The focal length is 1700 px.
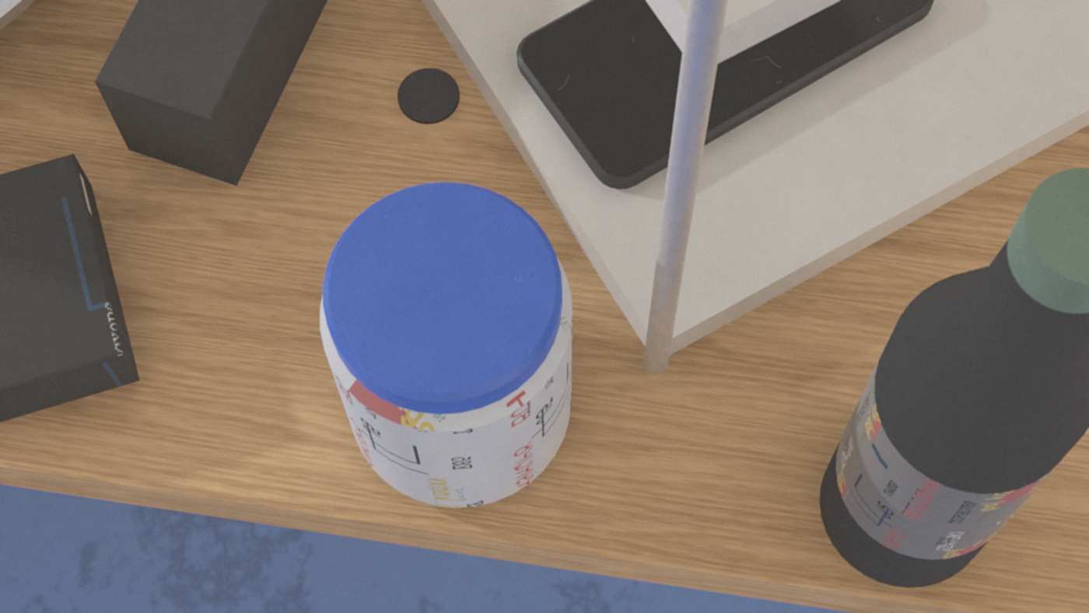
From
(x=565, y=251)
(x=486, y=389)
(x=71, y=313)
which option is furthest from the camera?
(x=565, y=251)

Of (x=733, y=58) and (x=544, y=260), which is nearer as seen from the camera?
(x=544, y=260)

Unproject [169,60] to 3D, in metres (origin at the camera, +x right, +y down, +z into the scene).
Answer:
(-0.136, -0.089, 0.617)

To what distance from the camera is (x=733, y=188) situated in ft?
2.09

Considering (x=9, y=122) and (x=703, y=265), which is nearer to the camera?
(x=703, y=265)

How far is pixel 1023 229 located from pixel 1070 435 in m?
0.09

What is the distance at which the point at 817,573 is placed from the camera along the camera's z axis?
1.957 ft

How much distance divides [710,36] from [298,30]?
11.52 inches

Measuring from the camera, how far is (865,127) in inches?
25.41

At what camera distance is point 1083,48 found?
65.8 centimetres

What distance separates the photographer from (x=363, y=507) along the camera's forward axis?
0.61 metres

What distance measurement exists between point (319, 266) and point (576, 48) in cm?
12.9

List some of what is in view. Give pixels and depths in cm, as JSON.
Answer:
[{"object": "jar", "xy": [450, 342], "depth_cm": 51.3}, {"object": "coin", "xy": [428, 96], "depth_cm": 67.0}]

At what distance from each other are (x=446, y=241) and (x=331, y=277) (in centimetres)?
3.7

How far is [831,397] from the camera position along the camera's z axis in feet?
2.04

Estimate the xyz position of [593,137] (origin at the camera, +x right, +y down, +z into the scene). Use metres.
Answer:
(0.018, -0.063, 0.635)

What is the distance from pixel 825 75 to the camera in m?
0.65

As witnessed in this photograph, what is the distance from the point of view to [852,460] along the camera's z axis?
0.54 m
